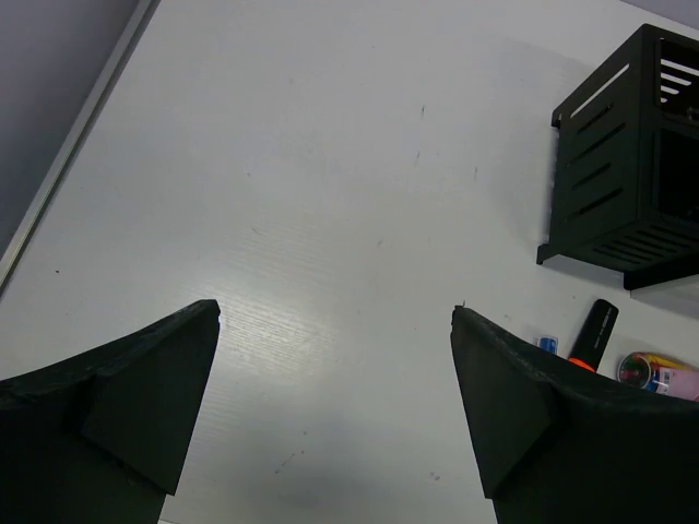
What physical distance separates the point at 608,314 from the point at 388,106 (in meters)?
0.30

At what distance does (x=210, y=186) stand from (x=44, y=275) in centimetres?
15.7

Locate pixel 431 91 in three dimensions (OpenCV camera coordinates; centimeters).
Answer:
(9.0, -19.1, 46.5)

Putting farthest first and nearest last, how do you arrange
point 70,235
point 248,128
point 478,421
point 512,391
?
point 248,128
point 70,235
point 478,421
point 512,391

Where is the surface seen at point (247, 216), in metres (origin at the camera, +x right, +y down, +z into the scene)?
(-0.095, -0.046, 0.398)

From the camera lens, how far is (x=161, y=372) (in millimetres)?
106

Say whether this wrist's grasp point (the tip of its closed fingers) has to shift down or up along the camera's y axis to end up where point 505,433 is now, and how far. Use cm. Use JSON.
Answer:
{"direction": "down", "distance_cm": 2.1}

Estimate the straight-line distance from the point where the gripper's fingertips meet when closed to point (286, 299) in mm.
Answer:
240

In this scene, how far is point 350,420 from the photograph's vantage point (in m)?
0.37

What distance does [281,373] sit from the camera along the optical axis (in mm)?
367

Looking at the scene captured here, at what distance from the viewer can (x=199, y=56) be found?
0.43 metres

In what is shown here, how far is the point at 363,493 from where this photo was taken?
13.89 inches

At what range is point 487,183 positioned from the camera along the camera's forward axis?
44.6 cm

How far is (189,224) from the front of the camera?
387 millimetres

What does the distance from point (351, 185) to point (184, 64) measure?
208 mm

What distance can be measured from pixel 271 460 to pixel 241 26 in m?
0.43

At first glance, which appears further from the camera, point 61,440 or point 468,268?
point 468,268

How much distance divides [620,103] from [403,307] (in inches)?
10.12

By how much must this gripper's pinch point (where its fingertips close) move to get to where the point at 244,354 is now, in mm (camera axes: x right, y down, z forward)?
(-84, 59, 217)

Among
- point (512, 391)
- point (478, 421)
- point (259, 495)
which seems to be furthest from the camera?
point (259, 495)

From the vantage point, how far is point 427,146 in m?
0.45

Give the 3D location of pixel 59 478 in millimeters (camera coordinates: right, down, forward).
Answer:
(-48, 35, 71)

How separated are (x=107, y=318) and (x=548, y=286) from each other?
0.41 meters

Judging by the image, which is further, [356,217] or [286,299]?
[356,217]

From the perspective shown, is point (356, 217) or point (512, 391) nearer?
point (512, 391)

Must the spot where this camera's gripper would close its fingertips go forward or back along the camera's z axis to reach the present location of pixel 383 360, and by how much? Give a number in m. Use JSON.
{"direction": "forward", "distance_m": 0.234}

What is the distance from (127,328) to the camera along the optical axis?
35.7 cm
